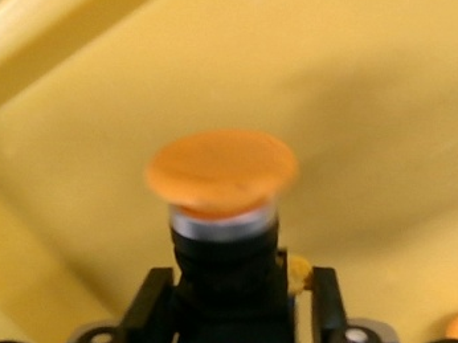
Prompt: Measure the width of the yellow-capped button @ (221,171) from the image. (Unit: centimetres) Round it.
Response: 4

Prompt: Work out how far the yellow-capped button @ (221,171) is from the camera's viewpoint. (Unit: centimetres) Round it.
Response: 13

